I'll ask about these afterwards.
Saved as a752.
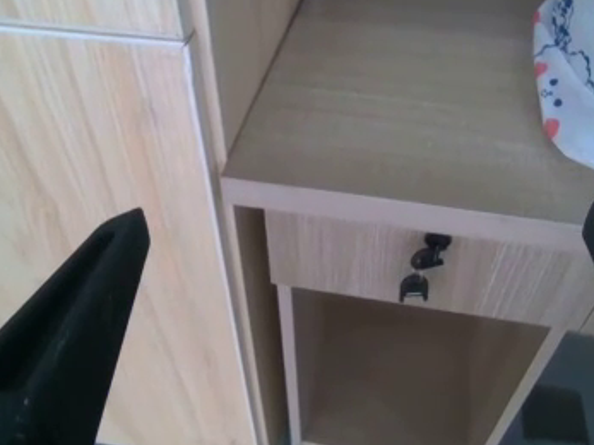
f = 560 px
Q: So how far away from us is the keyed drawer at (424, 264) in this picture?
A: 18.3 inches
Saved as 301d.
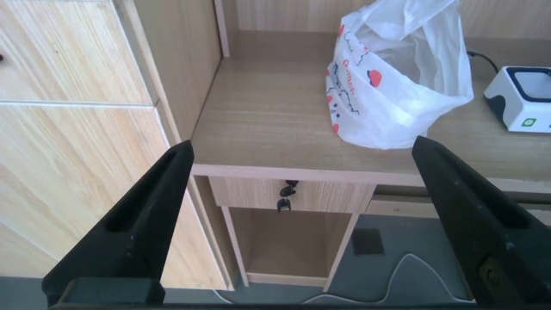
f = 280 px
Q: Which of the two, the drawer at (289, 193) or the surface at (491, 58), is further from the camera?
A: the surface at (491, 58)
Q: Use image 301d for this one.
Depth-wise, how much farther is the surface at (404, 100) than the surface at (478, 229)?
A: 12.4 inches
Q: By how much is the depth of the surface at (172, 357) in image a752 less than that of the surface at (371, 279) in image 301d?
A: 14.3 inches
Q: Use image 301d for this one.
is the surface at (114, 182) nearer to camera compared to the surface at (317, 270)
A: yes
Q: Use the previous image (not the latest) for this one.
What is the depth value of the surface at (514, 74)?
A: 21.5 inches
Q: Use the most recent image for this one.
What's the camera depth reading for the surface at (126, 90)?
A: 14.2 inches
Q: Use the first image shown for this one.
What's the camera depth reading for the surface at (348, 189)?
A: 17.5 inches
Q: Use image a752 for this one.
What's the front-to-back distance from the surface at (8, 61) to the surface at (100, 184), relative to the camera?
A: 2.9 inches
